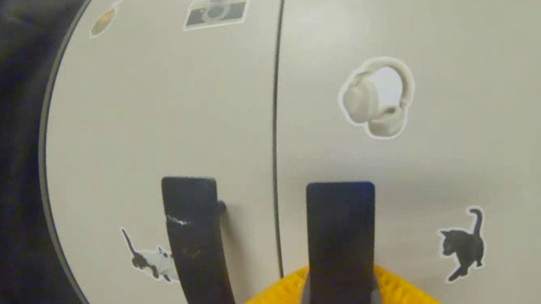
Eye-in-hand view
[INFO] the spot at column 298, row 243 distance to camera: 141 mm.
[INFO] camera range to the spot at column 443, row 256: 120 mm.
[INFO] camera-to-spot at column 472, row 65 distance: 119 mm.
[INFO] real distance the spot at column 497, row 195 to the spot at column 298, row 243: 130 mm.
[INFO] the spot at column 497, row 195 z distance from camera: 112 mm.
